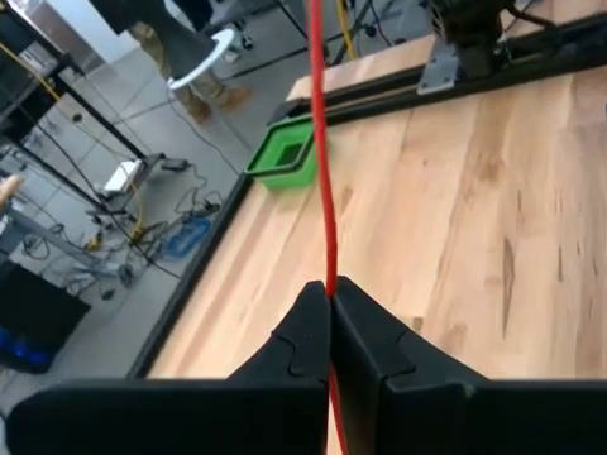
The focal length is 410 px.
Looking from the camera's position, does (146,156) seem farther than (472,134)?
Yes

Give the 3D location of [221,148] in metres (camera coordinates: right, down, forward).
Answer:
(-0.542, -0.523, 2.698)

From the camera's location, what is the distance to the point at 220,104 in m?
3.050

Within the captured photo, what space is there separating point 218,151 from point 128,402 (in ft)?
9.073

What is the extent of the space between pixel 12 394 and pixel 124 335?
915 mm

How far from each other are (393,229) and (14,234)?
2.529 metres

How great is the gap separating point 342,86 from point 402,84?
0.139 metres

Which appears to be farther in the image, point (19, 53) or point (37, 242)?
point (37, 242)

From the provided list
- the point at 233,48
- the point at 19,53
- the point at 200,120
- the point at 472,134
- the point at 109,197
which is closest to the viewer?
the point at 472,134

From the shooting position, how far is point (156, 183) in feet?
9.677

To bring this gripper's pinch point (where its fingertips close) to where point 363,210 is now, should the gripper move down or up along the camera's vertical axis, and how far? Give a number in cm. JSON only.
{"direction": "up", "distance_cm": 4.2}

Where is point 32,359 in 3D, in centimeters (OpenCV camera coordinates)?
(-151.6, 73.8, 220.0)

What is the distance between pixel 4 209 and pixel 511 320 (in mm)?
2470

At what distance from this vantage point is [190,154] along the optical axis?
2.910 meters

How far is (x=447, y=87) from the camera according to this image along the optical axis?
0.553 metres

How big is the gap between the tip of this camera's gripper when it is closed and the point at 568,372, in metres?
0.286

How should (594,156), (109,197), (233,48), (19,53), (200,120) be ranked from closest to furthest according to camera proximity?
(594,156) < (19,53) < (109,197) < (200,120) < (233,48)

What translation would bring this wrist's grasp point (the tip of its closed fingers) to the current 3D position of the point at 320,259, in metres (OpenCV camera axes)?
(0.015, 0.020, 0.405)

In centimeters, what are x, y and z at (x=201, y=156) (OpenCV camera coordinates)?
(-70.0, -49.0, 278.9)

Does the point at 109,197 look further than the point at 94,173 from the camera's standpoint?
No

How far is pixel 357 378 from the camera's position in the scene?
0.235ft

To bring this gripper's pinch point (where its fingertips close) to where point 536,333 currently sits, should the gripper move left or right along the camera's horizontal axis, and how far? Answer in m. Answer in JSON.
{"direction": "right", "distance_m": 0.181}

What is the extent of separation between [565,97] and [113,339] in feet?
7.149

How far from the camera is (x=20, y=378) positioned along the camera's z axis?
7.635ft

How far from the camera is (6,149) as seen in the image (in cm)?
248.0

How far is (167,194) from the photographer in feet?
8.980

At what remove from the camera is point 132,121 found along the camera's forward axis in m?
4.197
